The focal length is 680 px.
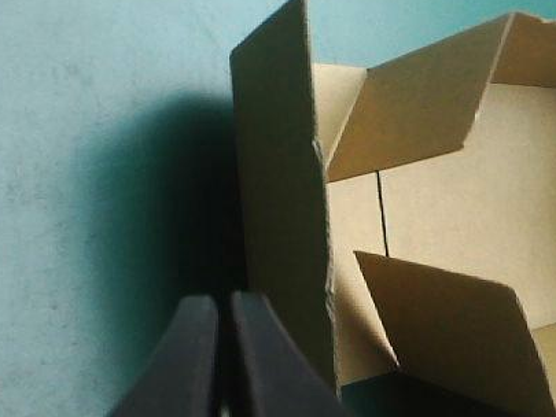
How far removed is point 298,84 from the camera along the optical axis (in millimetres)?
266

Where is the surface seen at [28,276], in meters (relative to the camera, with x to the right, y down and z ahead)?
(-0.106, 0.029, 0.284)

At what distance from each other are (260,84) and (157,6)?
9.8cm

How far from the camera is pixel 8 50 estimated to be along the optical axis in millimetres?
298

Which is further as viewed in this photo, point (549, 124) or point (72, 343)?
point (549, 124)

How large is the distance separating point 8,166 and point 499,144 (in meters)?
0.322

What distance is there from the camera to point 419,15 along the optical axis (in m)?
0.508

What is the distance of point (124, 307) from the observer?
310mm

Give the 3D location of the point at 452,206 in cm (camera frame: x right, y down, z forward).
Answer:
(10.9, -0.2, 44.1)

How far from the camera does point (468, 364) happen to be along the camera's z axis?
34.9cm

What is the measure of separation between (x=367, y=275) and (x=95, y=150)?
0.535 ft

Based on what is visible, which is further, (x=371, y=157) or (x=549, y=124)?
(x=549, y=124)

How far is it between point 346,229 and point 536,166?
6.99 inches

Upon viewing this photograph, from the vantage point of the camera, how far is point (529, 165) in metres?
0.488

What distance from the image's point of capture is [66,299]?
0.294 m

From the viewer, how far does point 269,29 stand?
0.286 m

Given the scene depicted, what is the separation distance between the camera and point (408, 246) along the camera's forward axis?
0.417 m

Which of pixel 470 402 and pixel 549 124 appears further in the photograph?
pixel 549 124

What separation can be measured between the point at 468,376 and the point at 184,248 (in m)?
0.154

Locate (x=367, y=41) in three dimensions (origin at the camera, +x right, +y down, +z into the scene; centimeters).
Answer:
(6.0, -11.4, 46.4)
